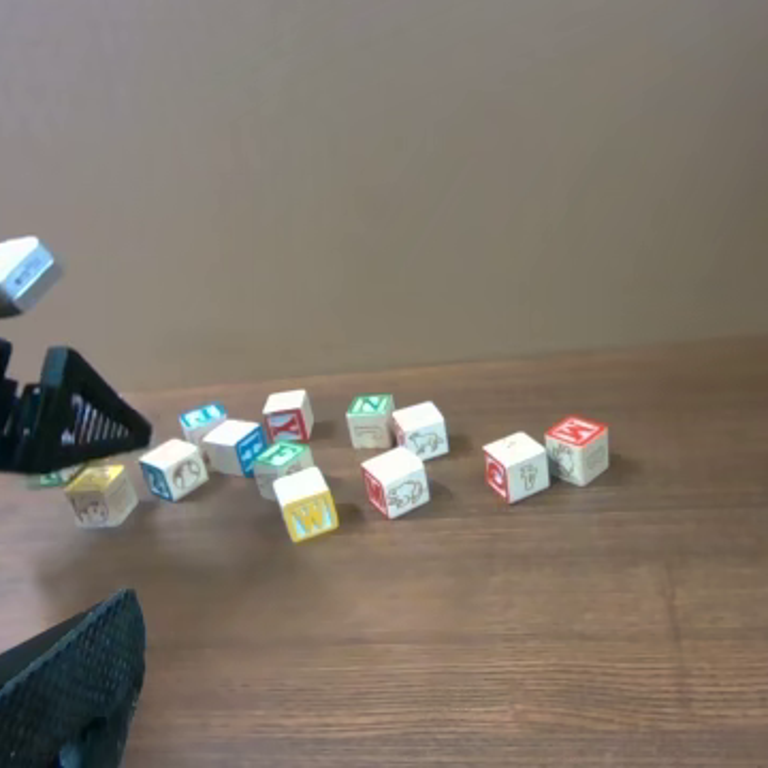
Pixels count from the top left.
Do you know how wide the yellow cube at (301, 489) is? 3.1 cm
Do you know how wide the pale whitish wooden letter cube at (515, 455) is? 4.0 cm
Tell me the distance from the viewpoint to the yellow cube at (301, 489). 42.1 cm
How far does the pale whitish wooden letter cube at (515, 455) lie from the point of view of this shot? 43.0 cm
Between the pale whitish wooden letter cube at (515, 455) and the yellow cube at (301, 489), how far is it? 13.2 cm
